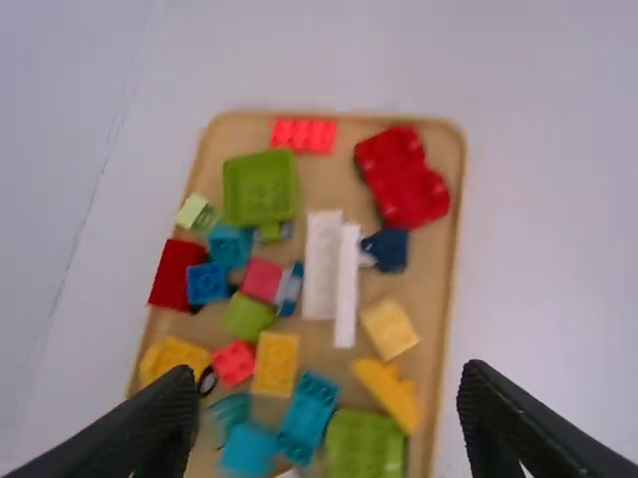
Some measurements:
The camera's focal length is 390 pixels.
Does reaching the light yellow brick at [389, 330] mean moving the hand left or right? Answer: right
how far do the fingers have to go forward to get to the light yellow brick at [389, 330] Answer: 17.8 centimetres
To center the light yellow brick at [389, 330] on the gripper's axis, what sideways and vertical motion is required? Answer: right: 4.9 centimetres, then down: 12.7 centimetres
